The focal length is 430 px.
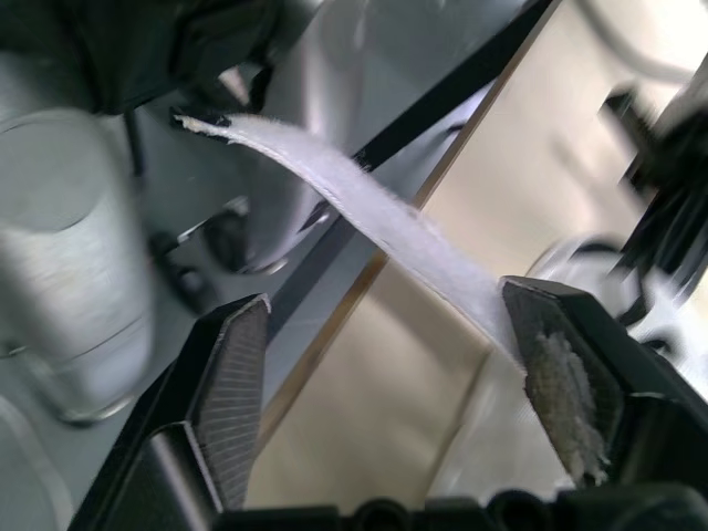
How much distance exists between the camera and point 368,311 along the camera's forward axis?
16.2 cm

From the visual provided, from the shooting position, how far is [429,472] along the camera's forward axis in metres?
0.158

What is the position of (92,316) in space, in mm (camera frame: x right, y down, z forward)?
(-182, 33, 293)

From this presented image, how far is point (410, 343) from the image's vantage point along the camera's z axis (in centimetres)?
16.7

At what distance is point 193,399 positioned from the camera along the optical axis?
0.063 meters

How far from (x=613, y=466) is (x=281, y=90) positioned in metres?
0.350

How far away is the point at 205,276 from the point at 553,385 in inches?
31.85

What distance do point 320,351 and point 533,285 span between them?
8.5cm

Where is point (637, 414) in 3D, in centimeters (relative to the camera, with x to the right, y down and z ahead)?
(4.0, 2.1, 6.1)

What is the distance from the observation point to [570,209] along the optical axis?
0.223m

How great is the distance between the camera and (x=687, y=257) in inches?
5.54

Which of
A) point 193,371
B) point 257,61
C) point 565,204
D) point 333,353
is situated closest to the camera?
point 193,371

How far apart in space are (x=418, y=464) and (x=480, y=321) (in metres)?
0.081

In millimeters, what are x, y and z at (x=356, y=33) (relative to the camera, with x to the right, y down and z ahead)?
(0, -195, 356)

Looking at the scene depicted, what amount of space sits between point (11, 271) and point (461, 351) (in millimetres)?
239

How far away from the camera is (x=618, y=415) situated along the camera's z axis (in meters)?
0.062

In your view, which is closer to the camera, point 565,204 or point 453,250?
point 453,250

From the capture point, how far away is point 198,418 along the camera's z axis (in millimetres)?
61

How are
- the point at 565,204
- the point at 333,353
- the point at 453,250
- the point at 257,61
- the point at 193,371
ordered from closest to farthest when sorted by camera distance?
the point at 193,371, the point at 453,250, the point at 333,353, the point at 565,204, the point at 257,61

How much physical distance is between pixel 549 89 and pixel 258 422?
9.27 inches

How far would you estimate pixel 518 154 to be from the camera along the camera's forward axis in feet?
0.710

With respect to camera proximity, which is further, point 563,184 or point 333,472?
point 563,184

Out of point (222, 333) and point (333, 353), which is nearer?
point (222, 333)
